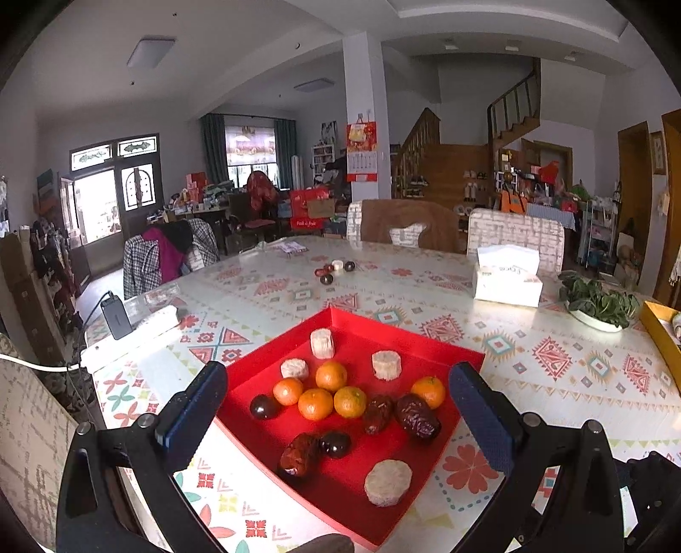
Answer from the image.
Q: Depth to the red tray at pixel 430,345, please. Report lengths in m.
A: 0.304 metres
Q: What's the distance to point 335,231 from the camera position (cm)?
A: 277.4 centimetres
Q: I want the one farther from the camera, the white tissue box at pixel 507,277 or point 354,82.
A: Point 354,82
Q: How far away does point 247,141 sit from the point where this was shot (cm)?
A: 525.4 centimetres
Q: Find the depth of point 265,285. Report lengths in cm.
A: 58.2 centimetres
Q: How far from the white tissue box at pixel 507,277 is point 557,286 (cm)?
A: 23.4 centimetres
